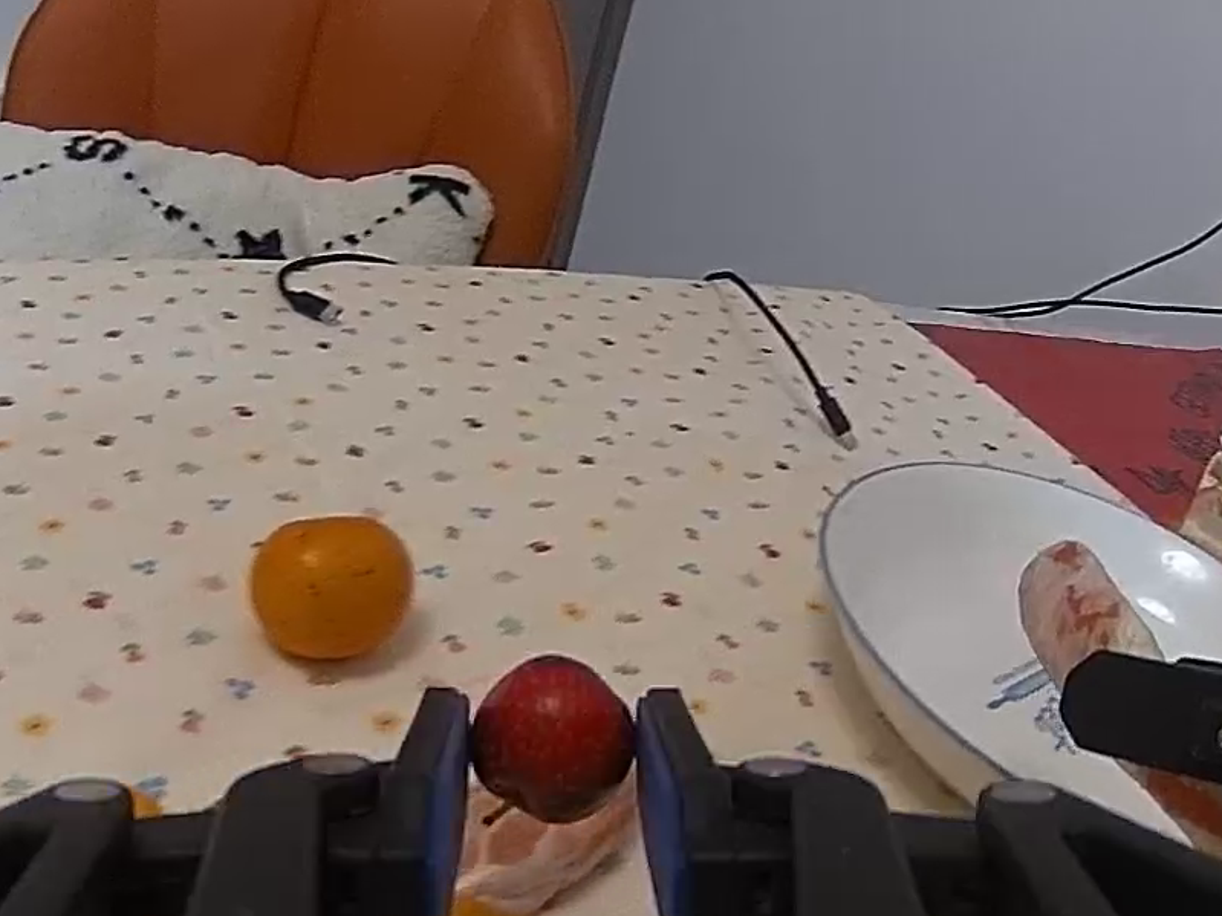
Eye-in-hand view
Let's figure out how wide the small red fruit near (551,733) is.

21 mm.

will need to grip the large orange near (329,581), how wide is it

42 mm.

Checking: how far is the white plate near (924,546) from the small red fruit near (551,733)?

274 mm.

